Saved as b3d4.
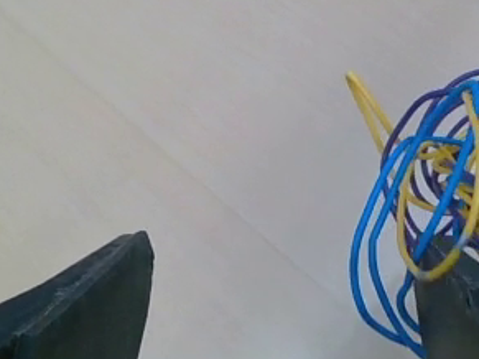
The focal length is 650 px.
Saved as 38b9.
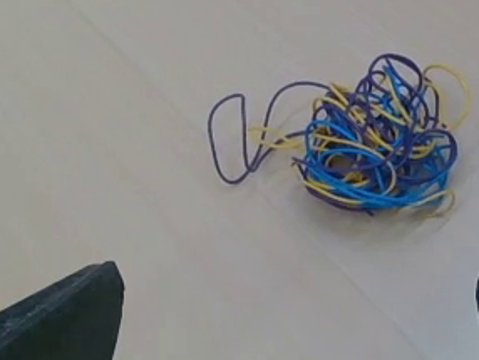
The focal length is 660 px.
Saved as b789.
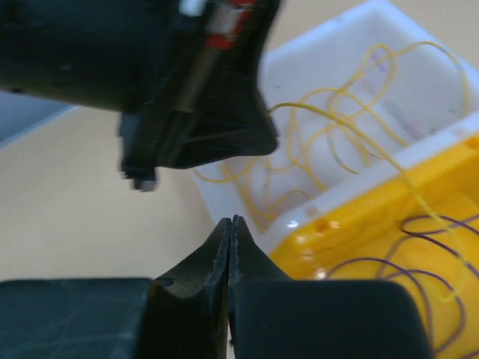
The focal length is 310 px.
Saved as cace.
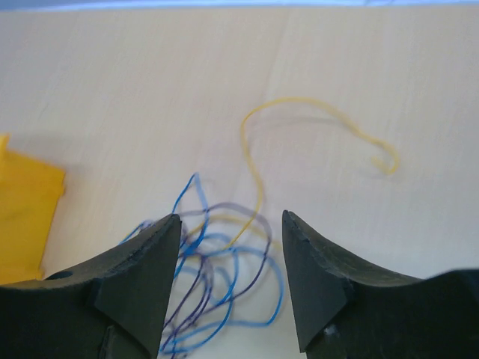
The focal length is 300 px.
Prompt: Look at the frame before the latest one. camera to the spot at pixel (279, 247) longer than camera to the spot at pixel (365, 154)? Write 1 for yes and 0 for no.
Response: 0

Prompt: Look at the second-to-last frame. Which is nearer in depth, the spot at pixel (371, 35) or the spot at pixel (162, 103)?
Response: Between the spot at pixel (371, 35) and the spot at pixel (162, 103), the one more in the foreground is the spot at pixel (162, 103).

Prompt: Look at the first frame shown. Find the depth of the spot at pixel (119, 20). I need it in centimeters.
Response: The estimated depth of the spot at pixel (119, 20) from the camera is 40.5 centimeters.

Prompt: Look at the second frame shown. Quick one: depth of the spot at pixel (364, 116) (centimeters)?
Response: In camera coordinates, the spot at pixel (364, 116) has a depth of 32.3 centimeters.

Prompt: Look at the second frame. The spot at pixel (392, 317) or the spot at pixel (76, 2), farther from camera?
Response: Given the spot at pixel (392, 317) and the spot at pixel (76, 2), the farther one from the lens is the spot at pixel (76, 2).

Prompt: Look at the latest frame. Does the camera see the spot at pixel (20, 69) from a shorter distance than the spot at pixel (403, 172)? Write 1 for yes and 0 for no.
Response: 0

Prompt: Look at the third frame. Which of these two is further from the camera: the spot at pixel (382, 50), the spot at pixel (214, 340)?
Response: Between the spot at pixel (382, 50) and the spot at pixel (214, 340), the one lying at greater depth is the spot at pixel (382, 50).

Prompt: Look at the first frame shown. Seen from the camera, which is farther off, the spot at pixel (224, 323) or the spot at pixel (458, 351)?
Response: Looking at the spot at pixel (224, 323) and the spot at pixel (458, 351), the one further back is the spot at pixel (224, 323).

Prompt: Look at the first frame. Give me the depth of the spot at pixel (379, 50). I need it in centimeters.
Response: The camera is separated from the spot at pixel (379, 50) by 36.0 centimeters.

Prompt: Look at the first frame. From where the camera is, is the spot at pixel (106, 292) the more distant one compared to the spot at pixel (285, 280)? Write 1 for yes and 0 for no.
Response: 0

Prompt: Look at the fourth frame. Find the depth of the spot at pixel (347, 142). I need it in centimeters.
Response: Relative to the camera, the spot at pixel (347, 142) sits at a depth of 24.6 centimeters.

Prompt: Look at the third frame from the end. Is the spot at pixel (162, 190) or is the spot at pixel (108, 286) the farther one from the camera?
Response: Measured from the camera, the farther of the spot at pixel (162, 190) and the spot at pixel (108, 286) is the spot at pixel (162, 190).

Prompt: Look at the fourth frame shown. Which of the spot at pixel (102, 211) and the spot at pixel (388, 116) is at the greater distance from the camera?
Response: Looking at the spot at pixel (102, 211) and the spot at pixel (388, 116), the one further back is the spot at pixel (102, 211).

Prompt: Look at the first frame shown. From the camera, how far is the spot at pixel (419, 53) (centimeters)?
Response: Relative to the camera, the spot at pixel (419, 53) sits at a depth of 35.4 centimeters.

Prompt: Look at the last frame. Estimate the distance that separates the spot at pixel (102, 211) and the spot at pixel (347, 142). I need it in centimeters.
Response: Between the spot at pixel (102, 211) and the spot at pixel (347, 142), the distance is 24.2 centimeters.

